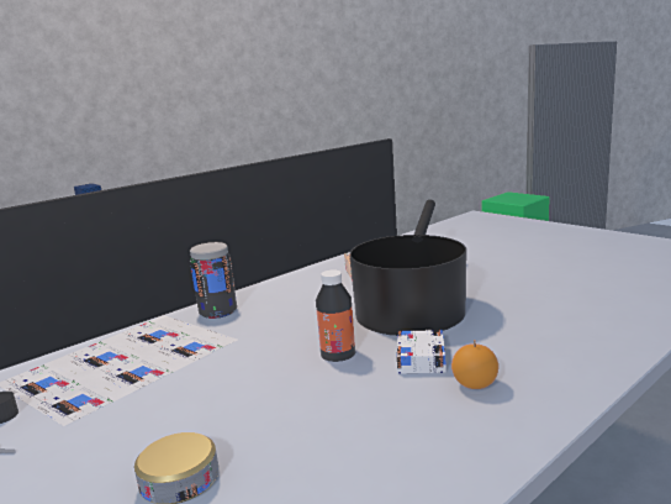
distance from camera to the pot at (411,288)	93cm
camera depth of the spot at (142,488)	62cm
range to the spot at (195,211)	150cm
the spot at (139,325) distance from viewpoint	109cm
range the spot at (142,488) to the spot at (139,325)	51cm
